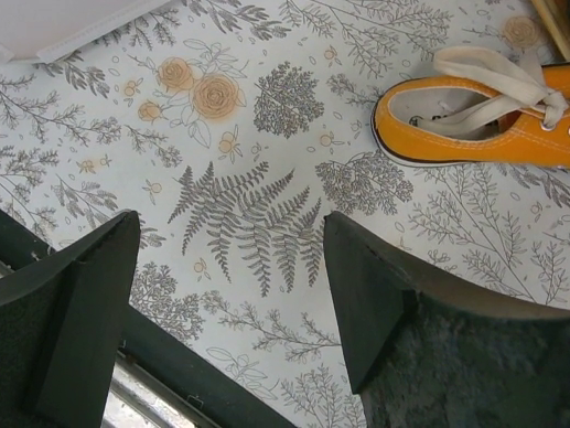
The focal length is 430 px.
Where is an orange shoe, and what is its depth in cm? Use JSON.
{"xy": [494, 108], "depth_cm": 27.6}
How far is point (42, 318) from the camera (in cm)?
7.5
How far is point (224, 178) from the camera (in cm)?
35.2
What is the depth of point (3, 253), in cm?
38.2
